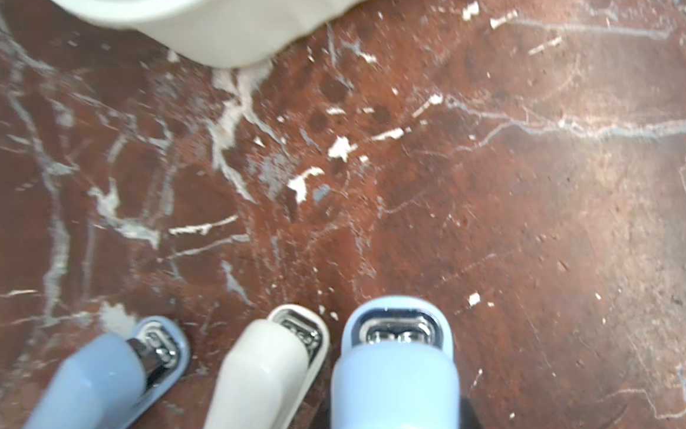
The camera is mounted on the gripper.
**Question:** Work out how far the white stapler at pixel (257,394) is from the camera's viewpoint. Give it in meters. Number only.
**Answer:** 0.140

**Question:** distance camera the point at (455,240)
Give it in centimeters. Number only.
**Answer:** 16.2

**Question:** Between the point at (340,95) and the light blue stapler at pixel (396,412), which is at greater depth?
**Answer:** point at (340,95)

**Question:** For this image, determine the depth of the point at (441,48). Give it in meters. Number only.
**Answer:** 0.169

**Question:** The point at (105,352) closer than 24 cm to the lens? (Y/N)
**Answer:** Y

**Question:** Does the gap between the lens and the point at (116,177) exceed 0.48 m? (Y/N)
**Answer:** N

